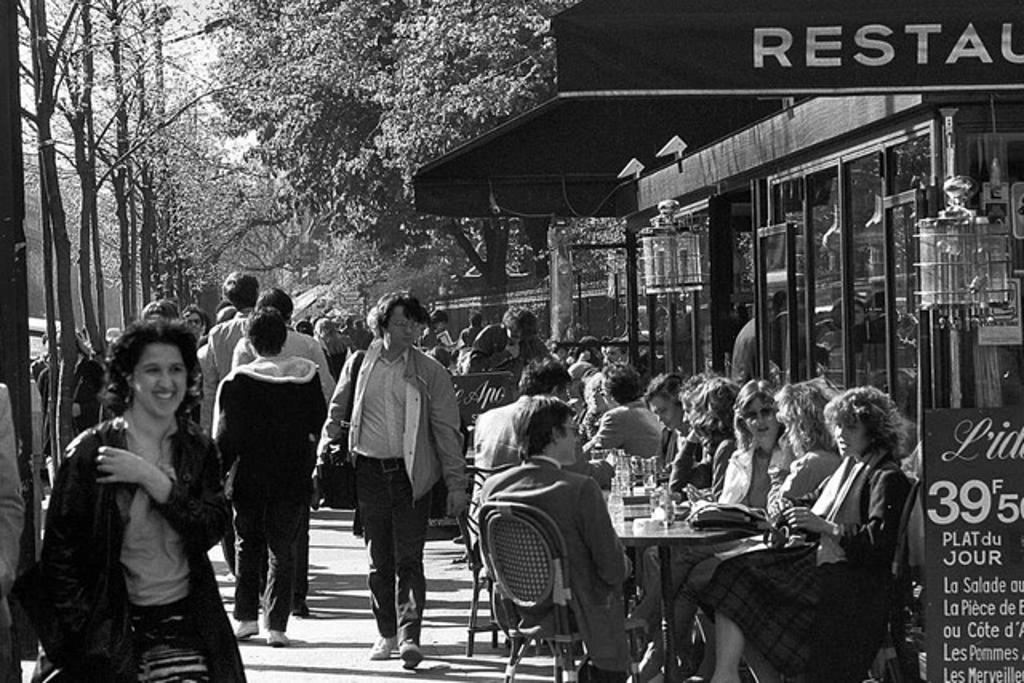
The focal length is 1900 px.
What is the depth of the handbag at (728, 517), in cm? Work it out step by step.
Edges: (687, 518), (768, 521)
Actual size: about 36.0 cm
Apparent size = sqrt((768 - 687)^2 + (521 - 518)^2) = 81 px
Distance from the camera = focal length * actual size / apparent size = 1900 * 36.0 / 81 = 844.4 cm
